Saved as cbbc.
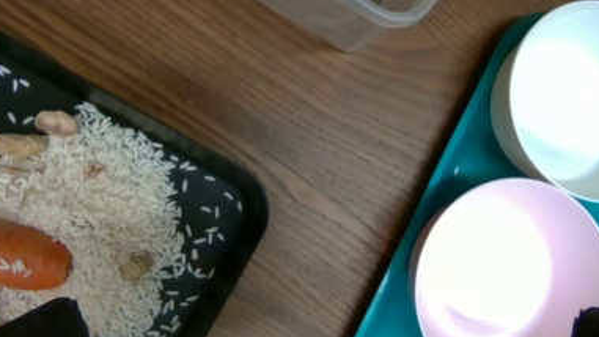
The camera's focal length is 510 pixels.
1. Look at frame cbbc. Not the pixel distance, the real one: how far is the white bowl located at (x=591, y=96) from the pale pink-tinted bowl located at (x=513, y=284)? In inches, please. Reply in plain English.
Close to 5.4 inches.
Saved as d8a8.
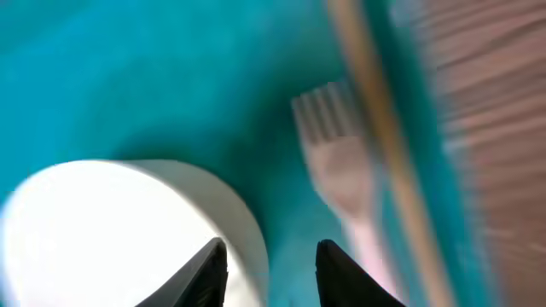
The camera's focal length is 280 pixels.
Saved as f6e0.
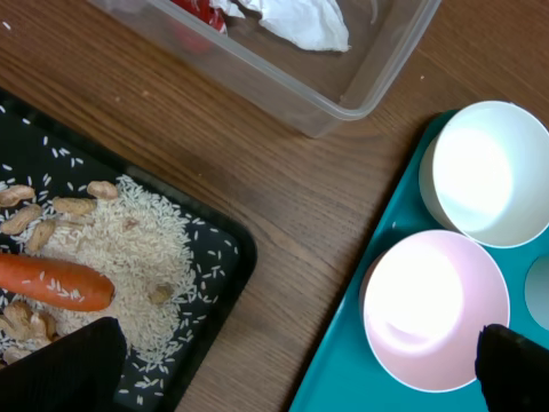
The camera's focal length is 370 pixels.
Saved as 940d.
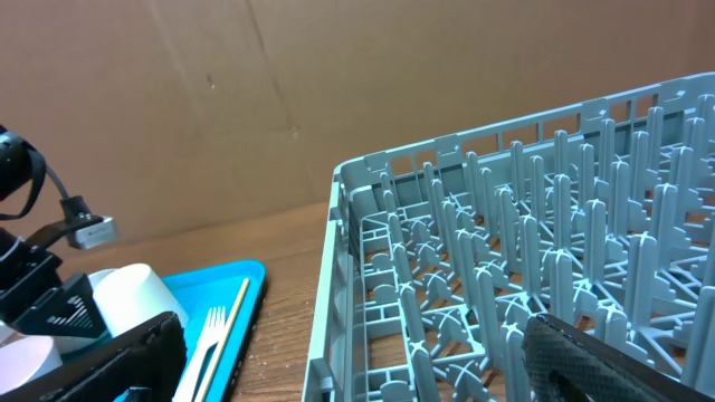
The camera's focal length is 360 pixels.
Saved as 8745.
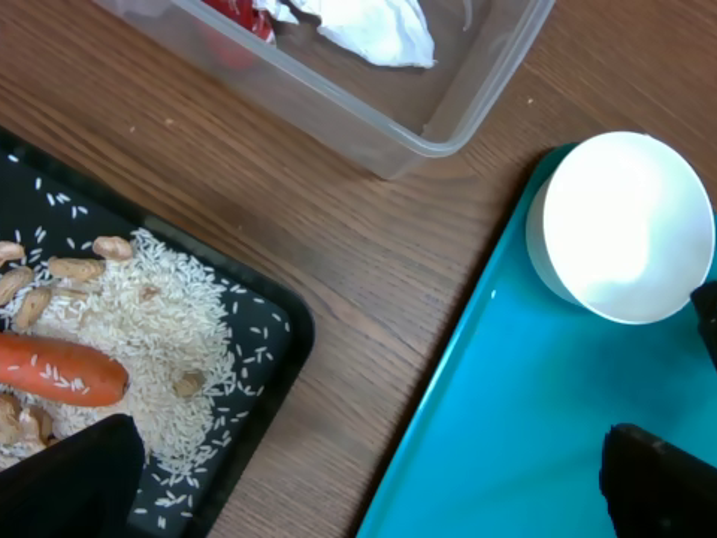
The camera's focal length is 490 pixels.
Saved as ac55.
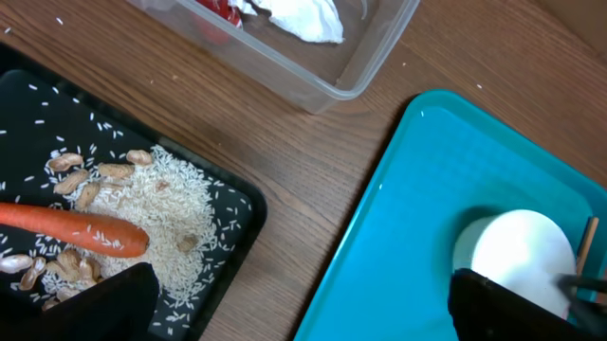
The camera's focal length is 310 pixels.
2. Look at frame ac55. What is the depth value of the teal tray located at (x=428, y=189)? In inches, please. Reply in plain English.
About 13.4 inches.
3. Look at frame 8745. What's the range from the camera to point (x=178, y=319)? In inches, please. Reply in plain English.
Looks like 11.3 inches.
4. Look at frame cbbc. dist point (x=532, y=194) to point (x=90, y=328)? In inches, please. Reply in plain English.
Roughly 10.2 inches.
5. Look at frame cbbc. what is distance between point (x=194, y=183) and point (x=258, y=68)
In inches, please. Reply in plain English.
My estimate is 3.1 inches.
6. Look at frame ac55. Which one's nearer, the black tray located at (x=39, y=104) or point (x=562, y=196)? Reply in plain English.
The black tray located at (x=39, y=104) is closer to the camera.
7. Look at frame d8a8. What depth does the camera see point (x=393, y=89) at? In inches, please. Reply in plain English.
Close to 4.3 inches.
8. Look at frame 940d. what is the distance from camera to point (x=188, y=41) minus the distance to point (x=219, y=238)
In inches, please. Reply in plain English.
Estimated -3.5 inches.
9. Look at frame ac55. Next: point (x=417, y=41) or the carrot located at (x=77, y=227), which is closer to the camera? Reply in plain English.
The carrot located at (x=77, y=227) is the nearer one.
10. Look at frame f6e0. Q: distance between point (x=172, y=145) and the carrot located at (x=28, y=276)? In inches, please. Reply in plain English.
It's about 5.3 inches.
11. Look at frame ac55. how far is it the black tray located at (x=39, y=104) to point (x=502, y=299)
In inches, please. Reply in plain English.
Close to 14.0 inches.
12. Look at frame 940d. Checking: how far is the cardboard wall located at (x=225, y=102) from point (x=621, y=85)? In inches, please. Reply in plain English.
Roughly 24.3 inches.
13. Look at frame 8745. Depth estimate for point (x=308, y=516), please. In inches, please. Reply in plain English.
Point (x=308, y=516) sits about 11.6 inches away.
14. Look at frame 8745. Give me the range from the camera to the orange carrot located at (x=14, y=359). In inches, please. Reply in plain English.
The orange carrot located at (x=14, y=359) sits about 10.1 inches away.
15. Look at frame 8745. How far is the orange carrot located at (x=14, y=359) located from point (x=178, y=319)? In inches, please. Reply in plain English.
My estimate is 3.2 inches.
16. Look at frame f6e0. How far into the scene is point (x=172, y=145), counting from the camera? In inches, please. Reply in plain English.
About 12.0 inches.
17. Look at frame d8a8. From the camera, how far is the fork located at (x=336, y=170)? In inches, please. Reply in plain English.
Its depth is about 4.8 inches.
